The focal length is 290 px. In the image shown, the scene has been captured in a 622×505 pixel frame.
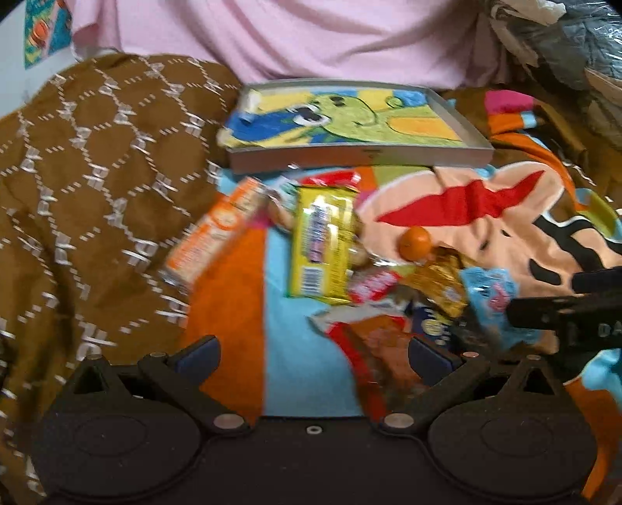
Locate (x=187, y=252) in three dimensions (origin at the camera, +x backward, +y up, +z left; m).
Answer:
(-0.236, 0.013, 0.110)

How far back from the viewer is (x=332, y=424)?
0.060m

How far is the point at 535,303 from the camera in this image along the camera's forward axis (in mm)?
145

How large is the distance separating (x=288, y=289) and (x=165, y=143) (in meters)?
0.229

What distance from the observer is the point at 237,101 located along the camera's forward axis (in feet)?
1.290

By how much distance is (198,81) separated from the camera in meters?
0.337

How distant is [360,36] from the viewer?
0.417 m

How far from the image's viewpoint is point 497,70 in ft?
1.432

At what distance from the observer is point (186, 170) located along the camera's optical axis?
0.302 metres

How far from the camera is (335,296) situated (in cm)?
25.4

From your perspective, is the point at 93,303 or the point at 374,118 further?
the point at 374,118

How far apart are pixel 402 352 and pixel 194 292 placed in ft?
0.588

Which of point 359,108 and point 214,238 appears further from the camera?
point 359,108

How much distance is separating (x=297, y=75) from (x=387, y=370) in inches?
19.87

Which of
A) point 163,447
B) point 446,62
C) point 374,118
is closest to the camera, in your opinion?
point 163,447

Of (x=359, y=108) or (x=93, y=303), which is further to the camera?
(x=359, y=108)

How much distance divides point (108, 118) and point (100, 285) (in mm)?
240

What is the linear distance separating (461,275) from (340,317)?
0.125 m

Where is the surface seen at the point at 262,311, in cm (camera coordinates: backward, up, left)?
(-23.6, -3.6, 4.3)

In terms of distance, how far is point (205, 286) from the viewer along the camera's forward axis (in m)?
0.249

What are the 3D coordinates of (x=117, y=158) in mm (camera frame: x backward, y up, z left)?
(-269, 129, 233)

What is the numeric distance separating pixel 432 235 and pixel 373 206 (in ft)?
0.242

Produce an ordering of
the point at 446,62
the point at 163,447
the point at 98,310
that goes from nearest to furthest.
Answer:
the point at 163,447, the point at 98,310, the point at 446,62
